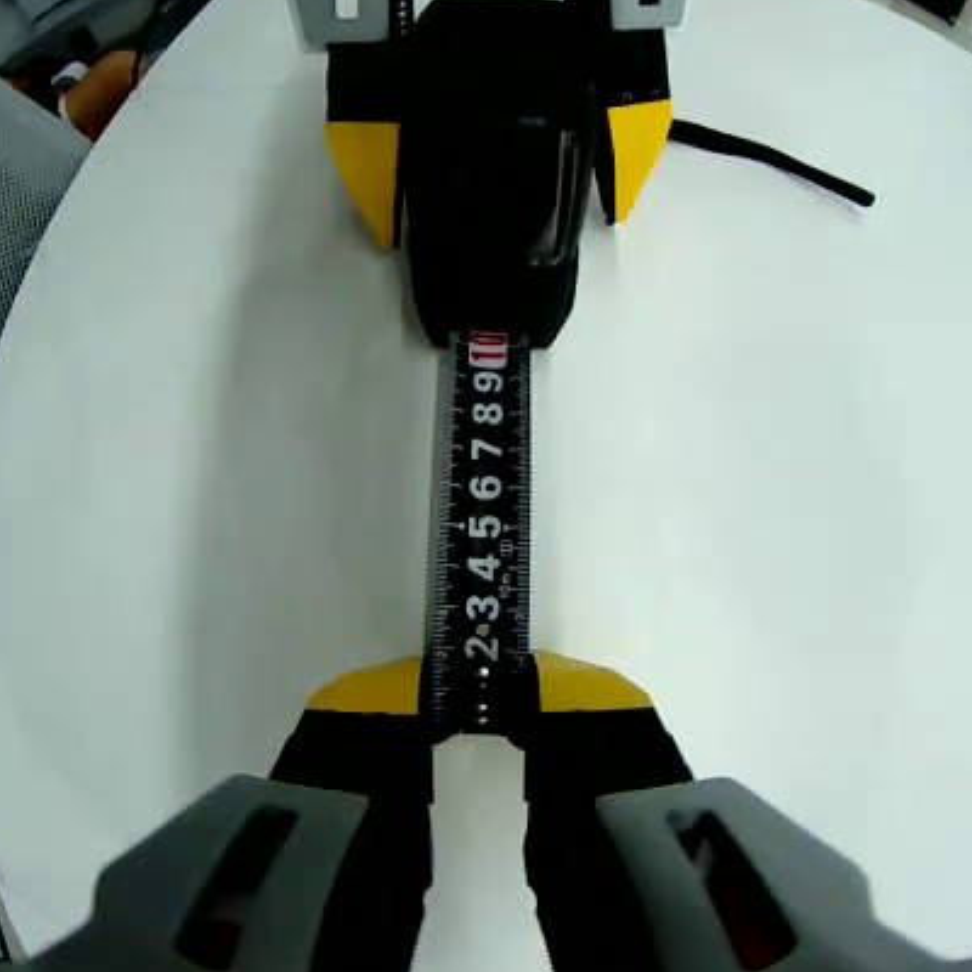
**Question:** Tell me how wide the tape measure is. (Unit: millimetres) Leave out the unit.
**Answer:** 23

